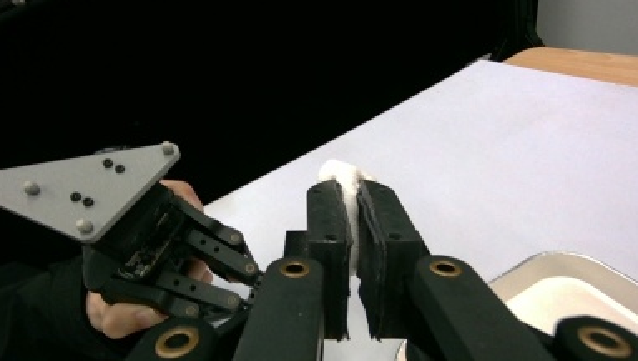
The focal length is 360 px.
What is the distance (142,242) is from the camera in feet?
0.638

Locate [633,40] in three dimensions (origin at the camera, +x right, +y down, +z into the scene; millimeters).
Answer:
(1033, -458, 1198)

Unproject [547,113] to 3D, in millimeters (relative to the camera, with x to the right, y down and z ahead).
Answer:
(249, -72, 395)

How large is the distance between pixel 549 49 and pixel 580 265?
17.49 inches

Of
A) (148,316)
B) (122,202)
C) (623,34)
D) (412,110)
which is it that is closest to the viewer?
(122,202)

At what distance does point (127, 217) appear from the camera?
189 millimetres

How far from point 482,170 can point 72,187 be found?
1.120 feet

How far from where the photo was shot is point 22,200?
0.158 meters

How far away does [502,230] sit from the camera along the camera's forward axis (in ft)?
0.966

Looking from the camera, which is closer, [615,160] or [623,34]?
[615,160]

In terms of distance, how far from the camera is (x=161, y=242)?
0.660 ft

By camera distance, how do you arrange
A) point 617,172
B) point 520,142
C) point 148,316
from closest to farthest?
point 148,316
point 617,172
point 520,142

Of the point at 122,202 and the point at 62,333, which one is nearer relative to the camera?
the point at 122,202

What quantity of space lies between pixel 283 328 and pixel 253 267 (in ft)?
0.521

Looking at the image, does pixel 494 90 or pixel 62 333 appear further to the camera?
pixel 494 90

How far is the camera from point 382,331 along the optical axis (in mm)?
82

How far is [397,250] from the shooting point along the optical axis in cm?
7.7

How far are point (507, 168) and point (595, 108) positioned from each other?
0.121 meters

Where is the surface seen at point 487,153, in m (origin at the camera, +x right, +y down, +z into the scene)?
(0.177, -0.028, 0.380)

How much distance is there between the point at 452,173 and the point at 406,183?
4.8cm

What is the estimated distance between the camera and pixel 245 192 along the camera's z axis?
0.504m

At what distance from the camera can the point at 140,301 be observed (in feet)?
0.632

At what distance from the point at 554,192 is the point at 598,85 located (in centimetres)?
18.5
